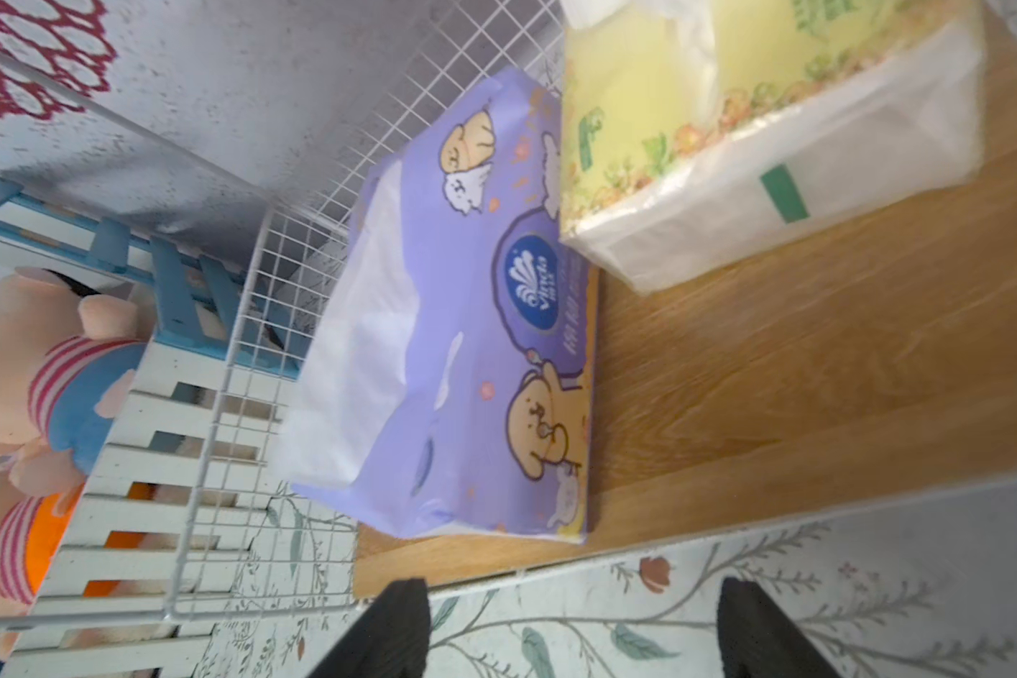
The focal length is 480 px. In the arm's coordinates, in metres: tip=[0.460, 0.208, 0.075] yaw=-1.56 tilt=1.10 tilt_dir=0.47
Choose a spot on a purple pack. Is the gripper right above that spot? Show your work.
Purple pack: at (435, 436)
Going straight down, the gripper lands at: (714, 608)
Offset right in the image ≈ -0.041 m
Offset up in the image ≈ 0.038 m
Image right, in the arm's axes = (cos(yaw), sin(yaw)) = (cos(-1.56), sin(-1.56)) = (0.011, -1.000)
Image up, in the arm's axes = (-sin(yaw), cos(yaw)) = (1.000, 0.011)
Move = offset right × image right + offset up × image up = -0.041 × (0.011, -1.000) + 0.038 × (1.000, 0.011) = (0.038, 0.041) m
Goal = tip + move = (0.460, 0.208) + (0.038, 0.041) = (0.498, 0.249) m
Length of the move = √(0.038² + 0.041²) = 0.056 m
Lined up (within 0.02 m)? 0.056 ≥ 0.02, so no
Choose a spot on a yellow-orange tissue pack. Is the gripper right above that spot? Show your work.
Yellow-orange tissue pack: at (775, 44)
Going straight down, the gripper lands at: (714, 608)
Offset right in the image ≈ 0.059 m
Offset up in the image ≈ 0.101 m
Image right, in the arm's axes = (cos(yaw), sin(yaw)) = (cos(-1.56), sin(-1.56)) = (0.011, -1.000)
Image up, in the arm's axes = (-sin(yaw), cos(yaw)) = (1.000, 0.011)
Move = offset right × image right + offset up × image up = 0.059 × (0.011, -1.000) + 0.101 × (1.000, 0.011) = (0.102, -0.058) m
Goal = tip + move = (0.460, 0.208) + (0.102, -0.058) = (0.562, 0.150) m
Length of the move = √(0.102² + (-0.058)²) = 0.117 m
Lined up (within 0.02 m)? 0.117 ≥ 0.02, so no
